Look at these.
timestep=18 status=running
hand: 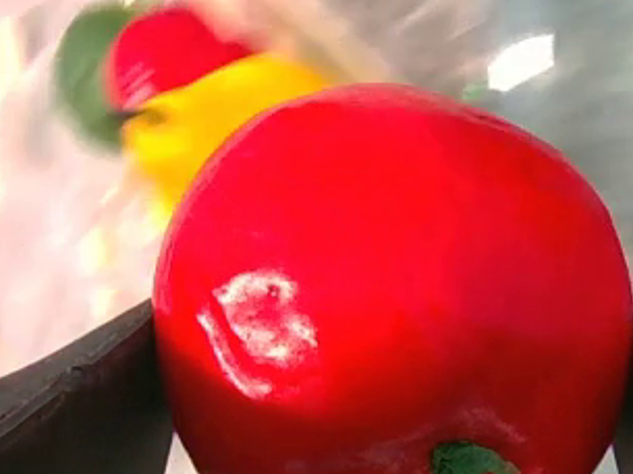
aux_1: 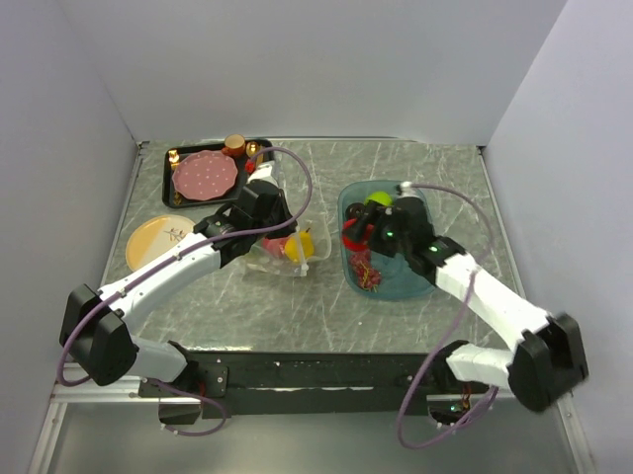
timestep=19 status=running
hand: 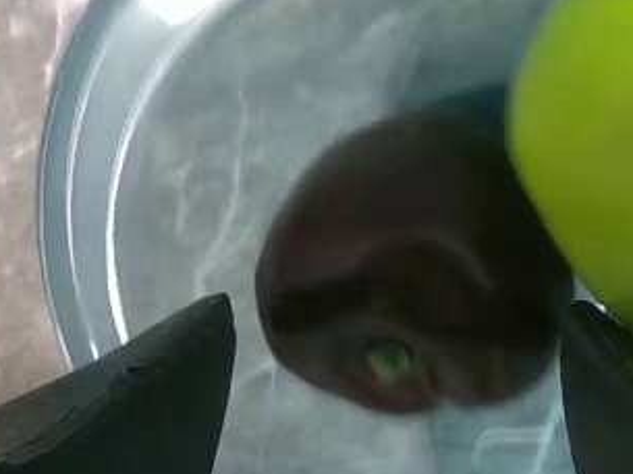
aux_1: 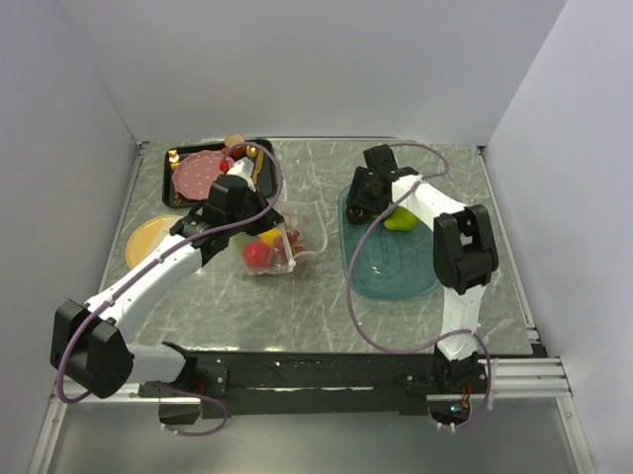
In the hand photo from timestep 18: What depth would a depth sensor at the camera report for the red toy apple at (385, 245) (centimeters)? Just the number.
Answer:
10.2
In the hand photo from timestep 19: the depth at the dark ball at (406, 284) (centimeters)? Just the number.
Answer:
13.8
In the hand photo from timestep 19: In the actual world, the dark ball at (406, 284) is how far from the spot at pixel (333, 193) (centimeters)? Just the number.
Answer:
2.2
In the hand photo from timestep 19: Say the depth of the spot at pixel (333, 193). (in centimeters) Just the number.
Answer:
14.8
